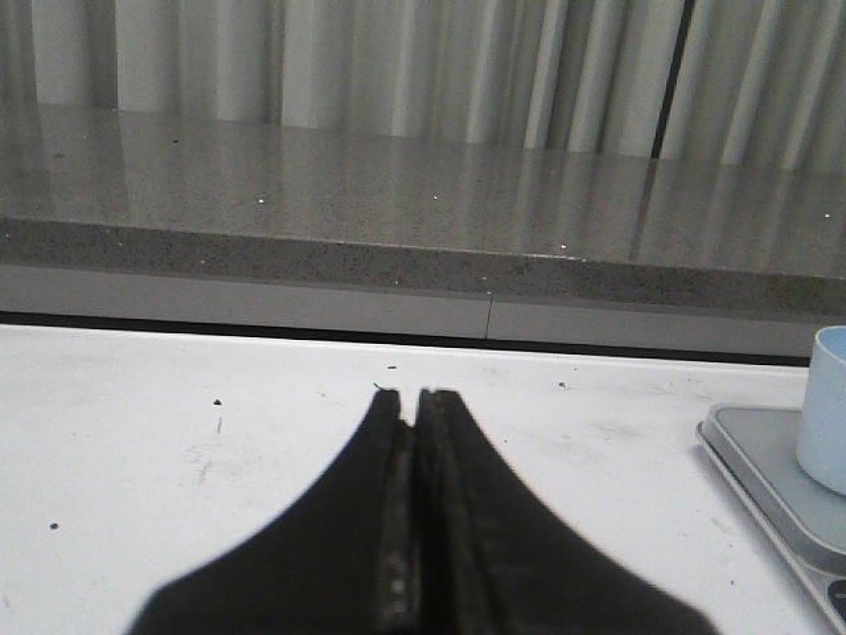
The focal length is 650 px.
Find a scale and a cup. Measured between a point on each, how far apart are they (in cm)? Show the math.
Scale: pixel (750, 442), depth: about 42.9 cm
Cup: pixel (821, 449), depth: about 38.5 cm
Gap across the image: about 2.1 cm
Depth gap = 42.9 - 38.5 = 4.4 cm
Total distance = sqrt(gap across the image^2 + depth gap^2) = sqrt(2.1^2 + 4.4^2) = 4.9 cm
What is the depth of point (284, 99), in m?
1.109
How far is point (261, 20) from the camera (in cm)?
106.7
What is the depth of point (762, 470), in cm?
40.3
